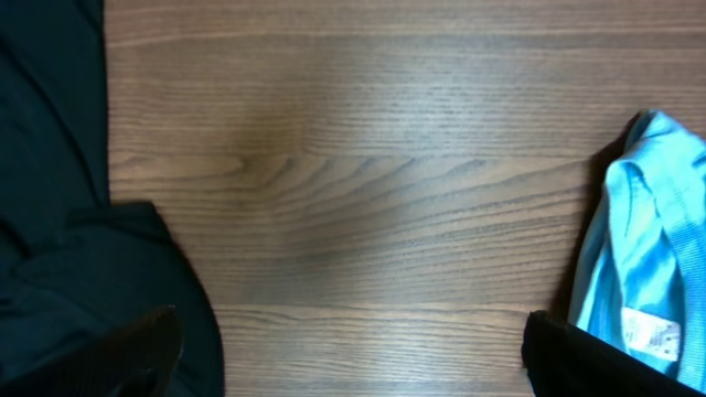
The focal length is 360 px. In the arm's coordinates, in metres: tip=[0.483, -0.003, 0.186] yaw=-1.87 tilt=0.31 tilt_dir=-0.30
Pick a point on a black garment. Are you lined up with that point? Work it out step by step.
Black garment: pixel (94, 266)
Spot straight below the gripper: (353, 207)
Gap right in the picture ≈ -0.203 m
Gap up in the picture ≈ -0.048 m
Picture right, in the arm's axes = (cos(yaw), sin(yaw)) = (cos(-1.87), sin(-1.87)) = (-0.295, -0.956)
Picture up, in the arm's axes = (-sin(yaw), cos(yaw)) = (0.956, -0.295)
Move = gap right · picture right + gap up · picture up = -0.203 · (-0.295, -0.956) + (-0.048) · (0.956, -0.295) = (0.014, 0.208) m
Target = tip + move = (0.483, -0.003) + (0.014, 0.208) = (0.497, 0.205) m
Length of the move = √(0.014² + 0.208²) = 0.208 m
Lined up (within 0.02 m)? 0.208 ≥ 0.02, so no
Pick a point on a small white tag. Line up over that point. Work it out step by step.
Small white tag: pixel (651, 332)
Spot straight below the gripper: (353, 207)
Gap right in the picture ≈ 0.226 m
Gap up in the picture ≈ -0.087 m
Picture right, in the arm's axes = (cos(yaw), sin(yaw)) = (cos(-1.87), sin(-1.87)) = (-0.295, -0.956)
Picture up, in the arm's axes = (-sin(yaw), cos(yaw)) = (0.956, -0.295)
Move = gap right · picture right + gap up · picture up = 0.226 · (-0.295, -0.956) + (-0.087) · (0.956, -0.295) = (-0.150, -0.190) m
Target = tip + move = (0.483, -0.003) + (-0.150, -0.190) = (0.333, -0.193) m
Length of the move = √((-0.150)² + (-0.190)²) = 0.242 m
Lined up to begin with (within 0.02 m)? 0.242 ≥ 0.02, so no
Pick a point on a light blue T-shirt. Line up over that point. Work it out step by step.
Light blue T-shirt: pixel (638, 298)
Spot straight below the gripper: (353, 207)
Gap right in the picture ≈ 0.215 m
Gap up in the picture ≈ -0.062 m
Picture right, in the arm's axes = (cos(yaw), sin(yaw)) = (cos(-1.87), sin(-1.87)) = (-0.295, -0.956)
Picture up, in the arm's axes = (-sin(yaw), cos(yaw)) = (0.956, -0.295)
Move = gap right · picture right + gap up · picture up = 0.215 · (-0.295, -0.956) + (-0.062) · (0.956, -0.295) = (-0.123, -0.187) m
Target = tip + move = (0.483, -0.003) + (-0.123, -0.187) = (0.360, -0.190) m
Length of the move = √((-0.123)² + (-0.187)²) = 0.224 m
Lined up to begin with (within 0.02 m)? 0.224 ≥ 0.02, so no
